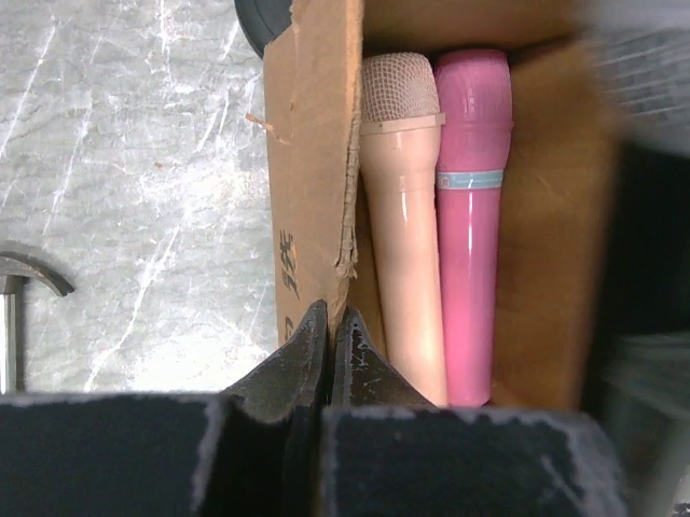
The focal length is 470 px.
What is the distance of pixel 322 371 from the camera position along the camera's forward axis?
0.306ft

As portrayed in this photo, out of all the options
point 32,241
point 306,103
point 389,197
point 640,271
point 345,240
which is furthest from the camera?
point 32,241

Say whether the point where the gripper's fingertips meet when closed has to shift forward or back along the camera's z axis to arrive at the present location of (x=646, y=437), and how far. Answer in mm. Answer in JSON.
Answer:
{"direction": "back", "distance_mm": 42}

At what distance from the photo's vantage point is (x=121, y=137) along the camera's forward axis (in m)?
0.28

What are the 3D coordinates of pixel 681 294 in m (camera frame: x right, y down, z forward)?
(0.068, 0.007, 0.090)

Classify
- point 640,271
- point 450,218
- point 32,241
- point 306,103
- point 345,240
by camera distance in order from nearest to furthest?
point 640,271, point 345,240, point 306,103, point 450,218, point 32,241

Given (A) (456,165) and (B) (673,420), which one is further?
(A) (456,165)

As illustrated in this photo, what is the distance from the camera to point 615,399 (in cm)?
10.8

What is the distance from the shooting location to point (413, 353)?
0.828ft

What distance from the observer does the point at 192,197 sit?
28.8 cm

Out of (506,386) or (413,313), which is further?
(506,386)

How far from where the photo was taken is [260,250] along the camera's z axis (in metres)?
0.30

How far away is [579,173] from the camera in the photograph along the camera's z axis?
0.22 m

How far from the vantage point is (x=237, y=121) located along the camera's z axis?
28.6 centimetres

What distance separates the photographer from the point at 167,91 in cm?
28.0

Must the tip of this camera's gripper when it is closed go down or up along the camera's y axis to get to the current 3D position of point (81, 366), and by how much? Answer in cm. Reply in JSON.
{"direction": "down", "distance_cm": 4.9}

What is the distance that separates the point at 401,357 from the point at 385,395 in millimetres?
180

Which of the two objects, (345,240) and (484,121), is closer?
(345,240)

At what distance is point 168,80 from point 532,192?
0.718 feet

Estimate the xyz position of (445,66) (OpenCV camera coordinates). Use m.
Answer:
(0.052, -0.098, 0.236)

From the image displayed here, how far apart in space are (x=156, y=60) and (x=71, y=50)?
4.7 cm

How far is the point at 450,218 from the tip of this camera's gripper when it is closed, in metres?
0.13

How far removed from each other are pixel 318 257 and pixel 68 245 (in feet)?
0.69

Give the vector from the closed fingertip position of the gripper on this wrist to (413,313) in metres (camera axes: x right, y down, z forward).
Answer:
(0.038, 0.011, 0.099)

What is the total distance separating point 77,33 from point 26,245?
0.416ft

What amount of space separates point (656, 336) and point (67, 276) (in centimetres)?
30.2

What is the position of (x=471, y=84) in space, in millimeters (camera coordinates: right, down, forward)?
(64, -87, 231)
